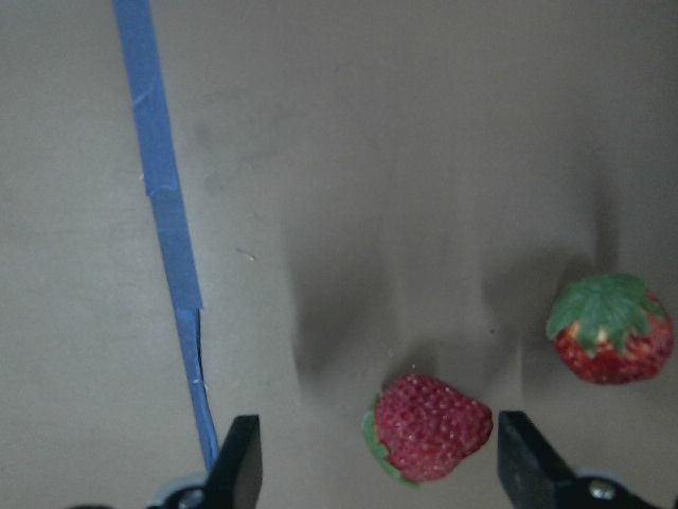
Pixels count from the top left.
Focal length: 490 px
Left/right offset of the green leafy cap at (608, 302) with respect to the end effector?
It's 61 mm to the right.

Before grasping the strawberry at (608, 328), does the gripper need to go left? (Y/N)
N

